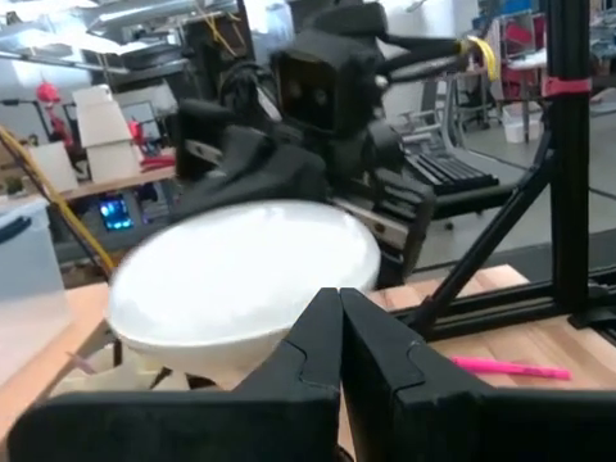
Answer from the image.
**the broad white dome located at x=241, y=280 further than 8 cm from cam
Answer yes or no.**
Yes

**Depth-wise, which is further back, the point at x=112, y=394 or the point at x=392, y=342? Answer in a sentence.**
Given the point at x=112, y=394 and the point at x=392, y=342, the farther one from the lens is the point at x=392, y=342.

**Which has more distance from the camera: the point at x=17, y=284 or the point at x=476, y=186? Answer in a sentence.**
Between the point at x=476, y=186 and the point at x=17, y=284, the more distant from the lens is the point at x=476, y=186.

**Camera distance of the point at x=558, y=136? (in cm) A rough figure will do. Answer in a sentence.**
As far as I can tell, the point at x=558, y=136 is 51 cm from the camera.

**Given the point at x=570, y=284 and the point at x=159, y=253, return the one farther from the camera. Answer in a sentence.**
Between the point at x=570, y=284 and the point at x=159, y=253, the one lying at greater depth is the point at x=570, y=284.

